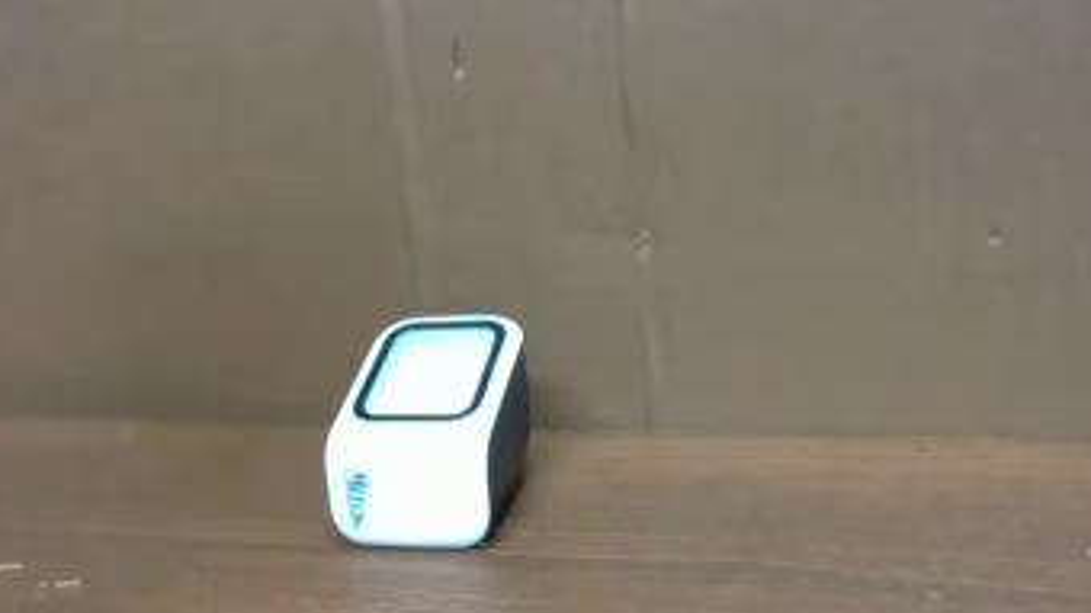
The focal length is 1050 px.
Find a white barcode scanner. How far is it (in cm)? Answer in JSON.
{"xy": [431, 422], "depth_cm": 53.8}
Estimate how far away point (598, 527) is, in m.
0.548
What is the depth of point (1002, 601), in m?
0.448
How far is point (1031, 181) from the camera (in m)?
0.533
